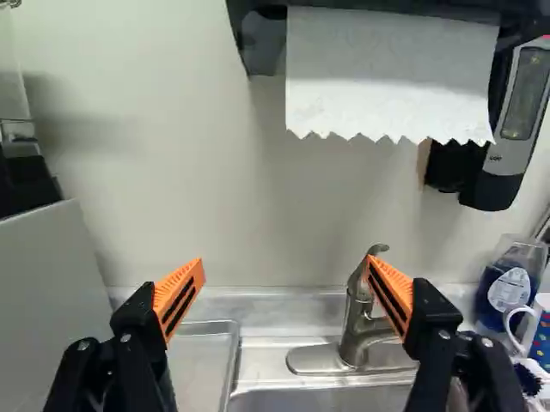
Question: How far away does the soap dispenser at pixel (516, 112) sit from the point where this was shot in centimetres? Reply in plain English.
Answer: Estimated at 28.3 cm.

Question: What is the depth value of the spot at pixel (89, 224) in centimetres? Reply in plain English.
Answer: Around 41.6 cm.

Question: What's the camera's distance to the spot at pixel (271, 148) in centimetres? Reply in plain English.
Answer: It's 38.3 cm away.

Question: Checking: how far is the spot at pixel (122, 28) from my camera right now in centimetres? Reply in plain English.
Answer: Roughly 31.4 cm.

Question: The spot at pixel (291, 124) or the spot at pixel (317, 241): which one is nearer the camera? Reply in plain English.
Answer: Going with the spot at pixel (291, 124).

